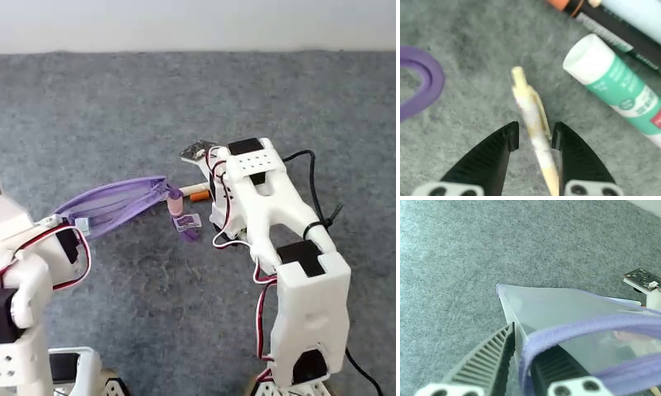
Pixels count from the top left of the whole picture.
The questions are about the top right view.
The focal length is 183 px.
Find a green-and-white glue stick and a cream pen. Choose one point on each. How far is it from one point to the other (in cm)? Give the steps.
Green-and-white glue stick: pixel (611, 86), depth: about 8.3 cm
Cream pen: pixel (533, 119), depth: about 11.6 cm
Offset in the image plane: about 4.0 cm
Depth offset = 11.6 - 8.3 = 3.3 cm
Total distance = sqrt(offset in the image plane^2 + depth offset^2) = sqrt(4.0^2 + 3.3^2) = 5.2 cm
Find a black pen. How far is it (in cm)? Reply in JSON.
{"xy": [611, 36], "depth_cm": 8.5}
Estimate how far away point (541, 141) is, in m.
0.125
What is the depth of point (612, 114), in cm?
11.4
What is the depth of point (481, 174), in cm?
8.4
